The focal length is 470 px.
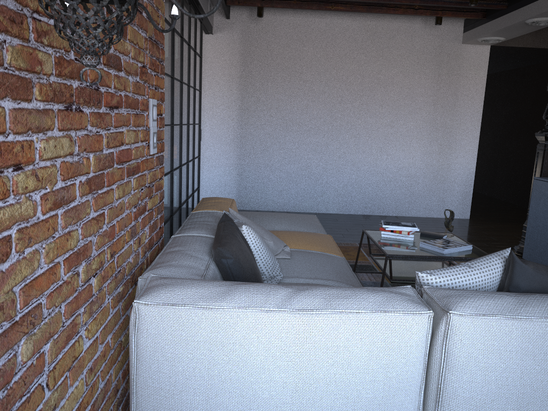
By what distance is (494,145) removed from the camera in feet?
30.5

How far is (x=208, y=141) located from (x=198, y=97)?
1.29m

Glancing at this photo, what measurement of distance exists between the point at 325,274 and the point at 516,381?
48.8 inches

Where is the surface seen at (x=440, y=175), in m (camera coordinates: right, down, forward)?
(2.38, -0.47, 6.78)

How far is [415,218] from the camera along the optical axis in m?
6.73

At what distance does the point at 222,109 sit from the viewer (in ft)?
21.4

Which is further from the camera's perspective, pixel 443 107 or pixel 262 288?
pixel 443 107

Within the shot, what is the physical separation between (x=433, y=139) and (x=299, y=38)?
2336 mm

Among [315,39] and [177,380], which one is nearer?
[177,380]

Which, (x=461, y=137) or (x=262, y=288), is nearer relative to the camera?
(x=262, y=288)

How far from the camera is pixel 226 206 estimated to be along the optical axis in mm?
3441

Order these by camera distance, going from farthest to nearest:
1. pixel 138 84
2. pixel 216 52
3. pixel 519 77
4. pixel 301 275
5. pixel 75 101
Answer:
pixel 519 77 > pixel 216 52 > pixel 301 275 > pixel 138 84 > pixel 75 101

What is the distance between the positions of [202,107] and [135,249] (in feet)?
15.6

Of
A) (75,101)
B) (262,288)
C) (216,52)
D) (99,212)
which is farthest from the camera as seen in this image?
(216,52)

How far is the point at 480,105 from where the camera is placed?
6.61 m

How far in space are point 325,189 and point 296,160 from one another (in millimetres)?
585

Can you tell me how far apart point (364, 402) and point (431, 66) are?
5842 mm

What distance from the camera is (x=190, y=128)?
4.88m

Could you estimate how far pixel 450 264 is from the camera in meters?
4.03

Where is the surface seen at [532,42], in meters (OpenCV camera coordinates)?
(3.52, -2.27, 6.48)

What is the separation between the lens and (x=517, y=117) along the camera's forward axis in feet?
28.0

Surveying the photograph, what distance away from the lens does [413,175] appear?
677 centimetres

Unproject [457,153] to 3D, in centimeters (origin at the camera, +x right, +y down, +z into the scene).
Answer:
(260, -78, 672)
